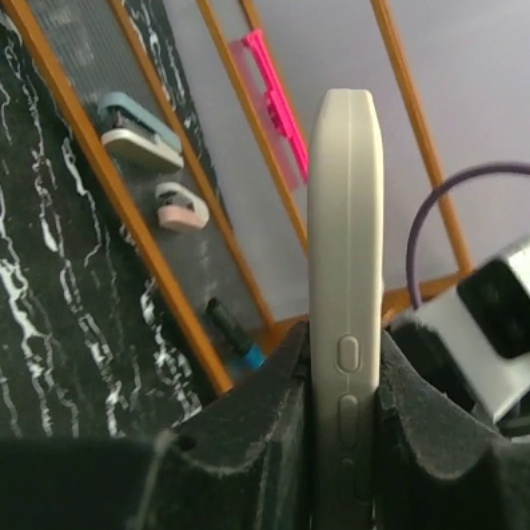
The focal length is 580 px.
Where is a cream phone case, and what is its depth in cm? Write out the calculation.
Pixel: (346, 152)
Endpoints: (311, 335), (379, 335)
Size in the image = 379 - 311 = 68 px
Physical size: about 1.2 cm
Depth = focal length * physical size / size in the image = 580 * 1.2 / 68 = 10.2 cm
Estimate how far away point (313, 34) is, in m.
0.781
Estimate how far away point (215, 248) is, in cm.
69.4
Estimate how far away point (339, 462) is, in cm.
10.4
